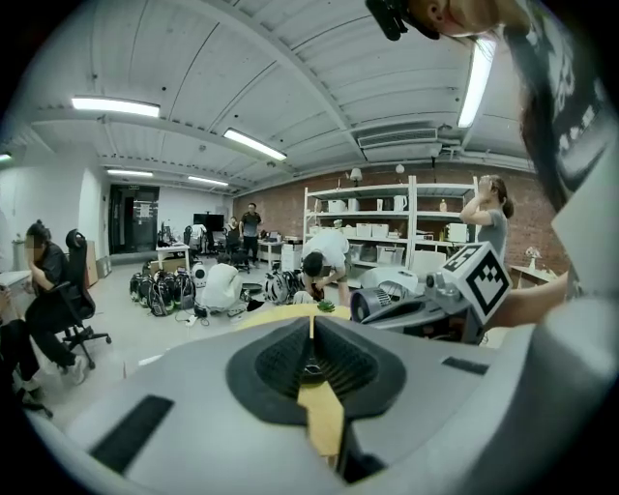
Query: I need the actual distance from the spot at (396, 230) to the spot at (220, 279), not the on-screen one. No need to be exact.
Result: approximately 2.5m
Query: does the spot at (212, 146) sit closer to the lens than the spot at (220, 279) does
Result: no
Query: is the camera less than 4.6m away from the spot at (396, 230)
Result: yes
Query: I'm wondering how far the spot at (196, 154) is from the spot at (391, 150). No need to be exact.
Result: approximately 4.1m
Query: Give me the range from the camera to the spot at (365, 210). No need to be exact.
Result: approximately 2.8m
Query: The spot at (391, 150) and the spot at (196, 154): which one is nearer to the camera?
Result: the spot at (391, 150)
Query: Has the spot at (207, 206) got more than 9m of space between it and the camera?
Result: no
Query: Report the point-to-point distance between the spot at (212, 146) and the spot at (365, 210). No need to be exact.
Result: approximately 3.5m
